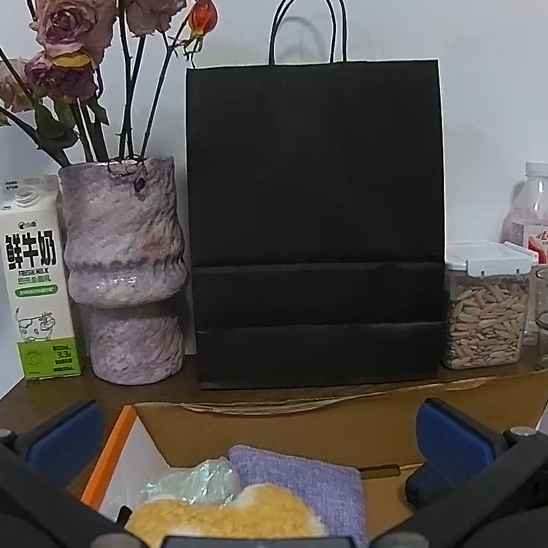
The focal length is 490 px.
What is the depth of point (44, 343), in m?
0.534
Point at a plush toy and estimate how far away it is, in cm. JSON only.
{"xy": [263, 510], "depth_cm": 20.6}
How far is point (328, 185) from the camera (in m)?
0.471
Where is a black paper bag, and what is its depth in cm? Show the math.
Position in the image: (317, 166)
Edge pixels: (188, 188), (442, 180)
Span in the image = sqrt((442 - 188)**2 + (188 - 180)**2) = 254 px
True span ~ 25.1 cm
Distance = focal length * true span / span in the image = 490 * 25.1 / 254 = 48.4 cm
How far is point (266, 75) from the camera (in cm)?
45.7
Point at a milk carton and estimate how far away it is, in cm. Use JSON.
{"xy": [28, 213], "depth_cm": 50.2}
